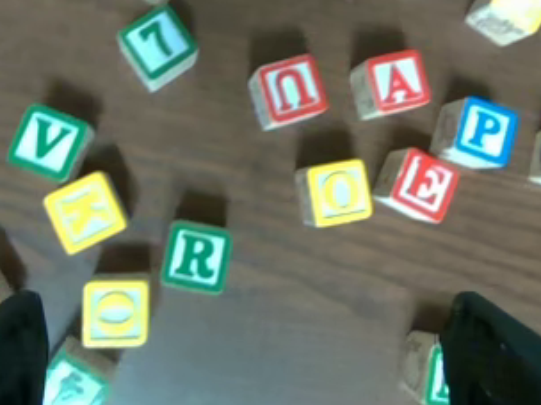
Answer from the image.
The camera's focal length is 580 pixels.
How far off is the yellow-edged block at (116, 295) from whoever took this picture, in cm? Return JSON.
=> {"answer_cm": 27.1}
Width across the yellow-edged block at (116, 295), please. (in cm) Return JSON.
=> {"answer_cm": 3.0}
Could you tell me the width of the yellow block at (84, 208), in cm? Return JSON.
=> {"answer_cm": 3.2}
